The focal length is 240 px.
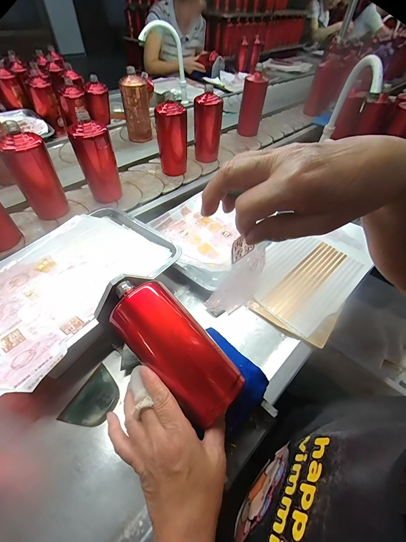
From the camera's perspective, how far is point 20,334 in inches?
14.20

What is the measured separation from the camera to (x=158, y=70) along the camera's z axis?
1603 millimetres

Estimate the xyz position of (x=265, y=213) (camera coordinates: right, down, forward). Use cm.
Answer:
(4.5, -4.1, 17.2)

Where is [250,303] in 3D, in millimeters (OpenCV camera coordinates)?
(89, 61, 448)

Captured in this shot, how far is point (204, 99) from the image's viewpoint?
0.692 meters

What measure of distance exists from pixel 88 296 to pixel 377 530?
412mm

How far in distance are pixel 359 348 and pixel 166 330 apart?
94.2 cm

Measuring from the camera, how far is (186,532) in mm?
195

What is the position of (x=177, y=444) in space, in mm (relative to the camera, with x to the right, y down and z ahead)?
(-24, 162, 225)

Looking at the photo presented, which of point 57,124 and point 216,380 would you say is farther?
point 57,124

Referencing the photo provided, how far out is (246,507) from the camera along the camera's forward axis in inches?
11.05

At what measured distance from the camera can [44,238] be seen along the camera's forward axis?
49.2 cm

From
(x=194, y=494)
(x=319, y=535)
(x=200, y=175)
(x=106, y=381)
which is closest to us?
(x=319, y=535)

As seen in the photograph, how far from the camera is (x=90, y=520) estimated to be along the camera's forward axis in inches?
10.43

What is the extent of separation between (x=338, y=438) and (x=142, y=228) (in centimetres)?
44.7

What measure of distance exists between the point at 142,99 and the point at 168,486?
0.970m

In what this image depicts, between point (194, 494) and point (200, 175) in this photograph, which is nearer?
point (194, 494)

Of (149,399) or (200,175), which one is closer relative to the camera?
(149,399)

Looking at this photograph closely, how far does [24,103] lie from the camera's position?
91.0 cm

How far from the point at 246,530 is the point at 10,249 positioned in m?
0.614

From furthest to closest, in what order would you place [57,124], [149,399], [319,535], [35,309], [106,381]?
[57,124]
[35,309]
[106,381]
[149,399]
[319,535]

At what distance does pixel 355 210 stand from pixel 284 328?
287mm

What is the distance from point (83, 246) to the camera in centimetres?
48.7
